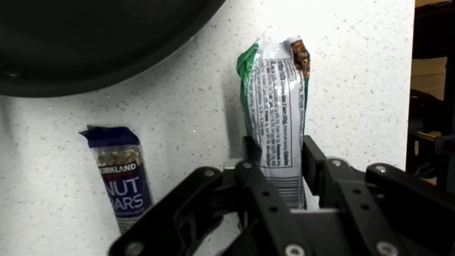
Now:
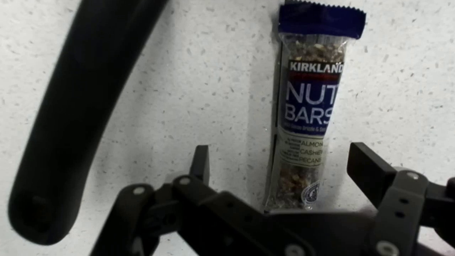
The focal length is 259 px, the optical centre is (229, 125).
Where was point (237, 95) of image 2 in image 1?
[83, 193]
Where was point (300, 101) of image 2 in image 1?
[113, 194]
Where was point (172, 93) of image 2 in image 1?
[33, 201]
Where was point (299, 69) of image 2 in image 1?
[104, 172]
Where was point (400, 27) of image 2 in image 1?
[177, 127]
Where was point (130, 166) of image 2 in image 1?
out of view
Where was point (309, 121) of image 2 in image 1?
[124, 208]
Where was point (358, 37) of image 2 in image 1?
[138, 143]
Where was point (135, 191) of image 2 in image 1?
on the gripper
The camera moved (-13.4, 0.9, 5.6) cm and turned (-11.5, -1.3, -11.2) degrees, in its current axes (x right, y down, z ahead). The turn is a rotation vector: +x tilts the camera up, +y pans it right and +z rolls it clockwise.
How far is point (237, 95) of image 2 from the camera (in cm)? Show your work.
Match in image 1: (83, 193)
Lens distortion: small
Without the rotation = (83, 193) rotated by (11.5, 1.3, 11.2) degrees = (88, 112)
Parallax in x = 88 - 237 = -149 px
Pixels from centre = 88 - 229 = -141 px
Depth = (focal length · move right - pixels from centre · move ahead) / parallax = (259 · (-13.4) - (-141) · 5.6) / (-149) = (-3470.6 - (-789.6)) / (-149) = -2681 / (-149) = 18.0 cm
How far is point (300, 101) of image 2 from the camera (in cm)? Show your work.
Match in image 1: (113, 194)
Lens distortion: small
Without the rotation = (113, 194) rotated by (11.5, 1.3, 11.2) degrees = (117, 118)
Parallax in x = 117 - 300 = -183 px
Pixels from centre = 117 - 229 = -112 px
Depth = (focal length · move right - pixels from centre · move ahead) / parallax = (259 · (-13.4) - (-112) · 5.6) / (-183) = (-3470.6 - (-627.2)) / (-183) = -2843.4 / (-183) = 15.5 cm
